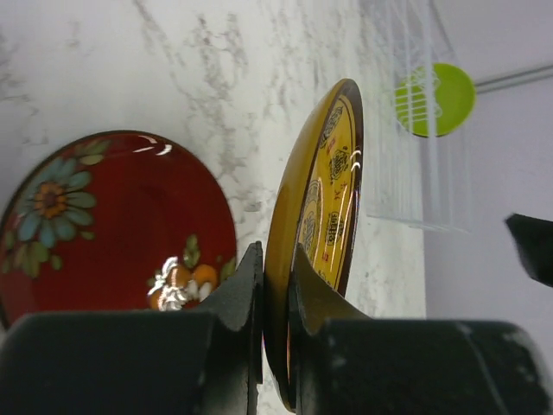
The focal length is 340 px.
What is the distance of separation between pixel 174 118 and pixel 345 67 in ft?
1.162

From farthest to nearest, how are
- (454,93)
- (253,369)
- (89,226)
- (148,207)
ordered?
(454,93)
(148,207)
(89,226)
(253,369)

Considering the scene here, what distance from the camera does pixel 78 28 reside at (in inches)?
8.15

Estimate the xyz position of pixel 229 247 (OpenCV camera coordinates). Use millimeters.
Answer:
(-42, 32, 276)

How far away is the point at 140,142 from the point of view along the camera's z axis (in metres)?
0.220

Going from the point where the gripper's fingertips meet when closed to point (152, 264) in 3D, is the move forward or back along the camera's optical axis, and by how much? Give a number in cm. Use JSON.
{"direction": "forward", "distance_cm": 7.9}

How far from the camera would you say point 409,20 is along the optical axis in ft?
2.071

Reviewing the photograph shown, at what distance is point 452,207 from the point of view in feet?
2.824

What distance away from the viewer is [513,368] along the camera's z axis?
31mm

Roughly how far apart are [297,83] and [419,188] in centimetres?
53.6

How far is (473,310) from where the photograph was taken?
2.642ft

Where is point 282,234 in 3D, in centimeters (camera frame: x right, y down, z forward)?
(0.0, 0.8, 10.1)

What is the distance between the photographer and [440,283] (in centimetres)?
85.5

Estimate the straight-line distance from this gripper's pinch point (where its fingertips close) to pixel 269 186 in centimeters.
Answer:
20.5

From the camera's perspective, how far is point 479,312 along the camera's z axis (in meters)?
0.798

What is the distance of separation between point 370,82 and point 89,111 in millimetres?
515

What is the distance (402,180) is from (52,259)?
666mm

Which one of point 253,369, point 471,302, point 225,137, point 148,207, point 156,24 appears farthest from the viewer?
point 471,302

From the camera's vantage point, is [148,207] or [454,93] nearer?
[148,207]

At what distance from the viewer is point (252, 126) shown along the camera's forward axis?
13.17 inches

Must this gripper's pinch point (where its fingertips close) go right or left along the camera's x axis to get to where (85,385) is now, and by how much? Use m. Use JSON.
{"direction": "left", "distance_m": 0.016}

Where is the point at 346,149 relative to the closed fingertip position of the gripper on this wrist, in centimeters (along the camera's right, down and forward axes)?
(4.0, -5.3, 4.7)

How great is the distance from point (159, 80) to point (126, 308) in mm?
163

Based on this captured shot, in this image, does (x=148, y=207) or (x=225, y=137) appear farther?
(x=225, y=137)

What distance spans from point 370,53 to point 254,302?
63.7 cm

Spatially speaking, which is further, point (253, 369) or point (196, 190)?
point (196, 190)

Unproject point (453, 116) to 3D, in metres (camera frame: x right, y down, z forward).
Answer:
(0.331, -0.178, 0.646)
